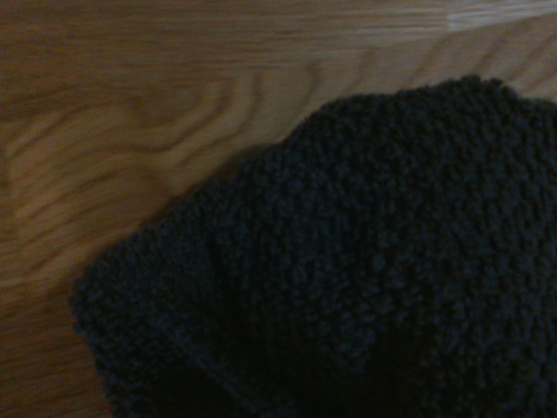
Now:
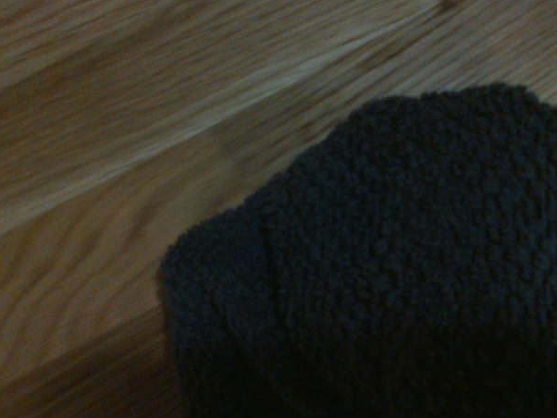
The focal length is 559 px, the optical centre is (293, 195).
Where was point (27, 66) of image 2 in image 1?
out of view
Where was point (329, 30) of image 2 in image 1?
out of view
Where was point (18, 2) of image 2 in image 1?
out of view
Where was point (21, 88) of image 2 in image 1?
out of view
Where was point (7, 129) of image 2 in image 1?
out of view
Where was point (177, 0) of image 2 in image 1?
out of view
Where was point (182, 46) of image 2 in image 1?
out of view
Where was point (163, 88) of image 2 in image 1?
out of view
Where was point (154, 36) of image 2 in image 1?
out of view
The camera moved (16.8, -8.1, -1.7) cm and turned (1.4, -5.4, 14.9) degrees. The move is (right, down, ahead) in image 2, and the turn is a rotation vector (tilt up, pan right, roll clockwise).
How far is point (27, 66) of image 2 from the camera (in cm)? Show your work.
Match in image 1: out of view, so can't triangulate
Depth by eye ≈ 21.8 cm
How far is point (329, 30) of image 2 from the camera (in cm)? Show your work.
Match in image 1: out of view, so can't triangulate
Depth by eye ≈ 21.8 cm
